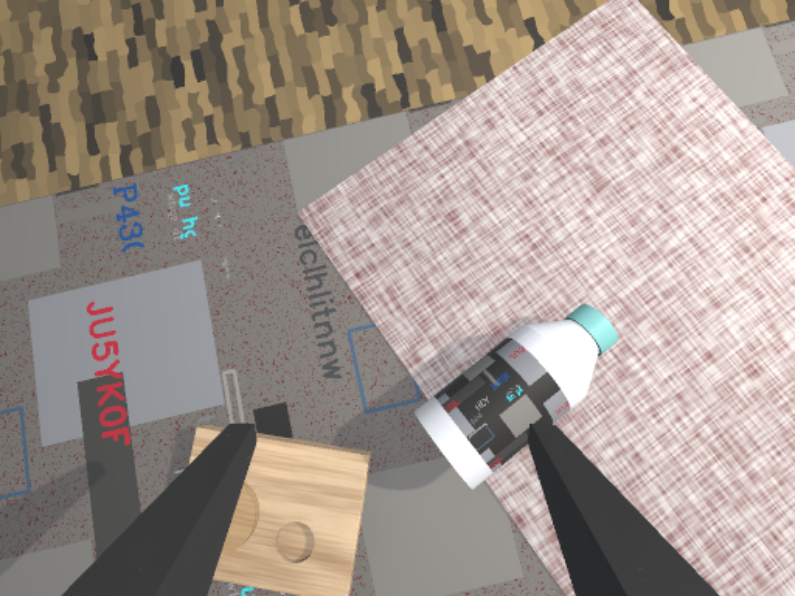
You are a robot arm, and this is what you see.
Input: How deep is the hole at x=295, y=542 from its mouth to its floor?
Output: 0.5 centimetres
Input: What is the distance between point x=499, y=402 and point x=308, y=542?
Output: 14.9 centimetres
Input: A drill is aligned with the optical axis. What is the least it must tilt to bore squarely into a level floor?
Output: 10°
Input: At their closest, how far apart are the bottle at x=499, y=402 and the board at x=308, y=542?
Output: 3.9 centimetres
